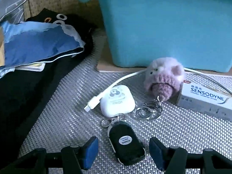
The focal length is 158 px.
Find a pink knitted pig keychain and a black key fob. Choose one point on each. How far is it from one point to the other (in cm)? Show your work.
Pink knitted pig keychain: at (164, 78), depth ≈ 18.6 cm
Black key fob: at (126, 145), depth ≈ 15.8 cm
Difference across the image ≈ 8.6 cm
Depth difference = 18.6 - 15.8 = 2.8 cm
Straight-line distance = √(difference across the image² + depth difference²) = √(8.6² + 2.8²) = 9.0 cm
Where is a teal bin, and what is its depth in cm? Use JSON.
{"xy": [172, 23], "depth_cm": 18.0}
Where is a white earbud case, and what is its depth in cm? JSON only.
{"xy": [118, 100], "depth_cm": 19.2}
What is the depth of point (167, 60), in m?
0.197
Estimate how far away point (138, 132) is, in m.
0.181
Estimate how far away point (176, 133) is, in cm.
17.6
